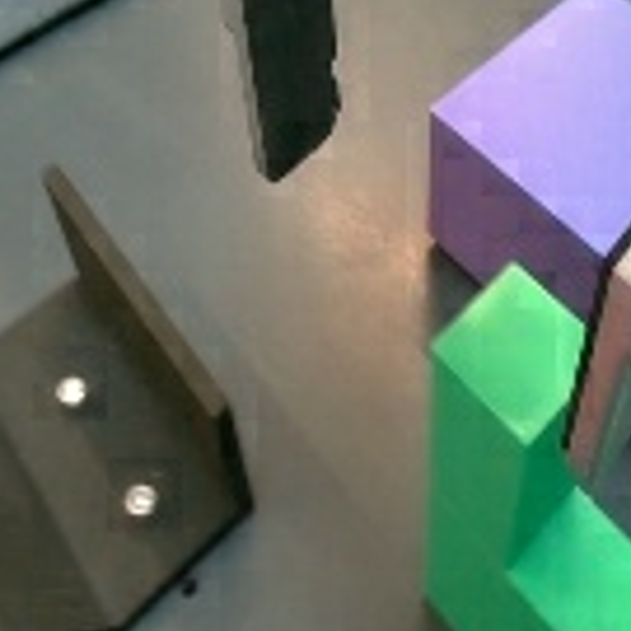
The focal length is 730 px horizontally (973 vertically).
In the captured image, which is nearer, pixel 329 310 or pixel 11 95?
pixel 329 310

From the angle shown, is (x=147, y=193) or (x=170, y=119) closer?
(x=147, y=193)

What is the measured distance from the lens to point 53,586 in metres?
0.24

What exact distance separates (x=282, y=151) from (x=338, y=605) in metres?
0.13

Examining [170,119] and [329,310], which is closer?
[329,310]

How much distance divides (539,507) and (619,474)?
9.5 cm

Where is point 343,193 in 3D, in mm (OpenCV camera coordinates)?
(14, -42, 349)

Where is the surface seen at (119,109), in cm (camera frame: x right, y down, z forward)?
(-9.9, -7.8, 39.7)

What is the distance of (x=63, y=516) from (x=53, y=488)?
11 millimetres

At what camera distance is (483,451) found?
0.17 m

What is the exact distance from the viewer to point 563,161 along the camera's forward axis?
0.27 m

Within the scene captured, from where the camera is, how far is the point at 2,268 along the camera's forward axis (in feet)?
1.13

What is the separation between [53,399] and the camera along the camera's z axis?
0.29 metres

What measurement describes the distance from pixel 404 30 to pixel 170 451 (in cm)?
23.0

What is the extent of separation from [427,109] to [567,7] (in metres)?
0.08

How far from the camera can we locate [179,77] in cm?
40.6

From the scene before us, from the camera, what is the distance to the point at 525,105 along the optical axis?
28.3 cm

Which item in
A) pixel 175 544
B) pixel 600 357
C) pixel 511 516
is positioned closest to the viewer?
pixel 600 357

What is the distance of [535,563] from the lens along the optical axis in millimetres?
186

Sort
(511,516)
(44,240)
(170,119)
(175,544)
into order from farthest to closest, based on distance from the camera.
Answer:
(170,119) > (44,240) > (175,544) > (511,516)

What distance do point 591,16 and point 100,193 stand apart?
0.23 metres

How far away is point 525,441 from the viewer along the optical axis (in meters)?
0.15

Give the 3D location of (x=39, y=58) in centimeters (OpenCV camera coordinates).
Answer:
(-14.9, -10.4, 42.7)
